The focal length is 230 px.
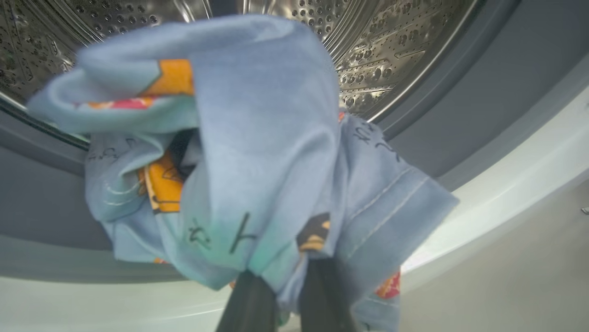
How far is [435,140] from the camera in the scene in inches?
5.27

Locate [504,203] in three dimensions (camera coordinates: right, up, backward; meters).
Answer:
(0.155, -0.032, -0.159)

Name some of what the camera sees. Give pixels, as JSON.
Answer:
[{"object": "bundled clothes", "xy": [257, 161]}]

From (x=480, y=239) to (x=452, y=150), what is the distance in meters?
0.102

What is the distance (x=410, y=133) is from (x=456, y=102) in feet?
0.101

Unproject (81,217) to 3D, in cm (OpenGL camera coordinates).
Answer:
(-11.2, -3.0, -11.4)

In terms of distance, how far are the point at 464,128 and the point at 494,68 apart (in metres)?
0.032

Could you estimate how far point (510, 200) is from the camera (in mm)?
157

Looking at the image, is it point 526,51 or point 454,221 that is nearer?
point 526,51

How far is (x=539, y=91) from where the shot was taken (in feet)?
0.306

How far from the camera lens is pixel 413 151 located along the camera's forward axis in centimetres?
14.5

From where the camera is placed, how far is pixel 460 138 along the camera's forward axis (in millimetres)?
122

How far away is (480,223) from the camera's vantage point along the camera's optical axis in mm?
169

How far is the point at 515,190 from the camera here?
15.3 centimetres

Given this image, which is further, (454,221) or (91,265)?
(454,221)

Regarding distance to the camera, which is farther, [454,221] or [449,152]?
[454,221]

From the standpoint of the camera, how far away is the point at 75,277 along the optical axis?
0.309 ft
